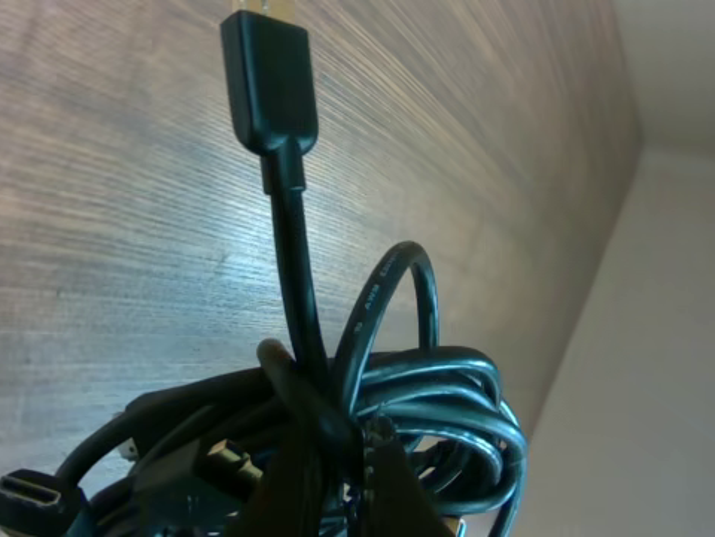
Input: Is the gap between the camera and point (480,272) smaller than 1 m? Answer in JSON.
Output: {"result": true}
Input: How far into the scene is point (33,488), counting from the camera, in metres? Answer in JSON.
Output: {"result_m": 0.120}
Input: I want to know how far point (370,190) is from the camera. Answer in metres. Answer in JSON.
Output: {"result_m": 0.314}
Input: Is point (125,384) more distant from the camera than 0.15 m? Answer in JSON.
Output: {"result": true}
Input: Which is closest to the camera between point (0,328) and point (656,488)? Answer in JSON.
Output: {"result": "point (0,328)"}
